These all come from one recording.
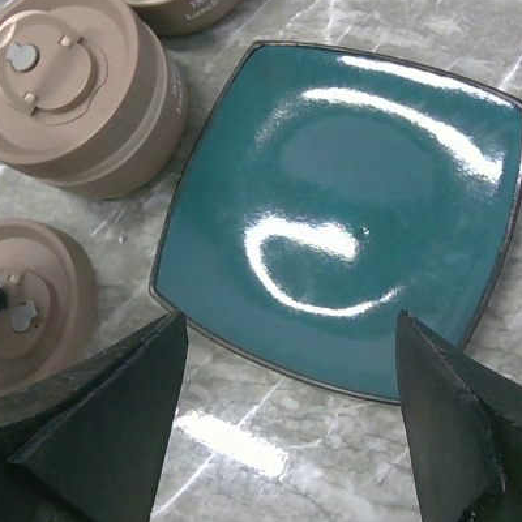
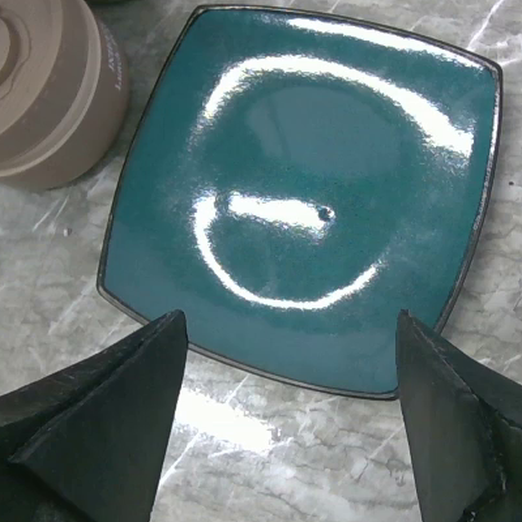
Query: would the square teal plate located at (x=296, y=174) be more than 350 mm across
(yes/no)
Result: no
